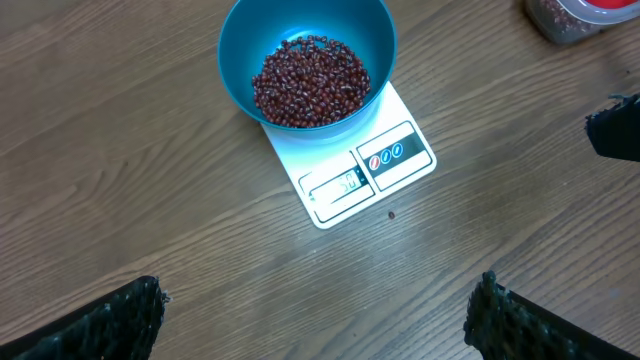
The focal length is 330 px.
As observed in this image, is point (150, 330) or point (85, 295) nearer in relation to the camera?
point (150, 330)

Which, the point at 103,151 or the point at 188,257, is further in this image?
the point at 103,151

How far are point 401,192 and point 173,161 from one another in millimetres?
277

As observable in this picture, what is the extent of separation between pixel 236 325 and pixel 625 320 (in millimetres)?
403

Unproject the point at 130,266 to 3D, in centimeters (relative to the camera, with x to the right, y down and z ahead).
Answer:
(-22.3, 10.0, 37.6)

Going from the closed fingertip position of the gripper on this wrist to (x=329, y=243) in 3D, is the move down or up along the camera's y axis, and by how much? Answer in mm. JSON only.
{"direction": "down", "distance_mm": 36}

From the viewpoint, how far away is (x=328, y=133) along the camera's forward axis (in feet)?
1.06

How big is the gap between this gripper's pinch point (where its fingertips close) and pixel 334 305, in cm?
27.5

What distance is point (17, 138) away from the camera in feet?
1.39

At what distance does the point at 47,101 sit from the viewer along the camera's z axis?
43.1 cm

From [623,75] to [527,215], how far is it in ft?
0.68

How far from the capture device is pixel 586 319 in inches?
13.00

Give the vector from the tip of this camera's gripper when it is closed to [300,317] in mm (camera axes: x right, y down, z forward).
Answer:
(-22, 114, 256)

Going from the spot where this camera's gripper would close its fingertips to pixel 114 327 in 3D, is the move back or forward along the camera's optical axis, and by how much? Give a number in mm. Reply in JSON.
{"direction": "back", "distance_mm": 21}

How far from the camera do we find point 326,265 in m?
0.36

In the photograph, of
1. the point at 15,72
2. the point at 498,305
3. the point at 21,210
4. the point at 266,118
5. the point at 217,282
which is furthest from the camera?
the point at 15,72

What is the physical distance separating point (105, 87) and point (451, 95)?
445 mm

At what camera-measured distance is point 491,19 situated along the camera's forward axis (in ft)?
1.32

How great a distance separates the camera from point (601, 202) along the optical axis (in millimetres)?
351

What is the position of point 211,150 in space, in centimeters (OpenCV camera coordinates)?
(-13.5, -3.7, 39.7)

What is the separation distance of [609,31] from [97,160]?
65.0 centimetres

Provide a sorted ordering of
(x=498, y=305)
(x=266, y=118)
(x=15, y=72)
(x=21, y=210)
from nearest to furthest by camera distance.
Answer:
(x=498, y=305) < (x=266, y=118) < (x=21, y=210) < (x=15, y=72)

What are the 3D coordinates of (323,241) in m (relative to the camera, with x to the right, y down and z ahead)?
(0.002, 0.068, 0.365)

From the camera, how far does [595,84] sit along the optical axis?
377 mm

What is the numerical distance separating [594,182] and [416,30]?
0.885 ft

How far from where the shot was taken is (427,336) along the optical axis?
33.8 centimetres
